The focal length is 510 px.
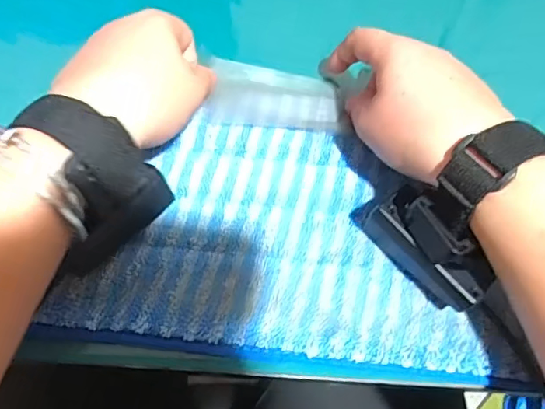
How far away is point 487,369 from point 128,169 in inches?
8.49

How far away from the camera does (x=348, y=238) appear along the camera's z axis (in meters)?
0.304

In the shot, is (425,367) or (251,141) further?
(251,141)

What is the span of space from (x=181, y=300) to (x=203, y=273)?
0.019m

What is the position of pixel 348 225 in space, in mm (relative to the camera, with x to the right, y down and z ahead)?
(45, 13, 307)

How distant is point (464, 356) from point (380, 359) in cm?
4.6

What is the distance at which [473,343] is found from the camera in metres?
0.288

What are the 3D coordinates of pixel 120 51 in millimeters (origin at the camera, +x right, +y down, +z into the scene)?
(-76, -76, 253)

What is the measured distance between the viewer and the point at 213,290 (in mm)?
280

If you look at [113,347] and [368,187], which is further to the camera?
[368,187]

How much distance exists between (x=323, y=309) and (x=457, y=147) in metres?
0.109

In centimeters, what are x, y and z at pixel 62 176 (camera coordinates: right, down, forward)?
(-8.9, -1.2, 21.2)

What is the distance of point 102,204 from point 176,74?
0.077 m

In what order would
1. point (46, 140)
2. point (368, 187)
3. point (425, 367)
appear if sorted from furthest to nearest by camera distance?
1. point (368, 187)
2. point (425, 367)
3. point (46, 140)

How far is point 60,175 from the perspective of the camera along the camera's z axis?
0.212m

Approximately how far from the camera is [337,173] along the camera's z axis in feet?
1.050

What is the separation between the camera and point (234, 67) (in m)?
0.348

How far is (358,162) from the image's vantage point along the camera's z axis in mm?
326

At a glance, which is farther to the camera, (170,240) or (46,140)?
(170,240)

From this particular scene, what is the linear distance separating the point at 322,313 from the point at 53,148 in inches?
6.38

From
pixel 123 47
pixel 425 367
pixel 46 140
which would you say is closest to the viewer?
pixel 46 140

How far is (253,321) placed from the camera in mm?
277

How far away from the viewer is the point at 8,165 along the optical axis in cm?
21.4
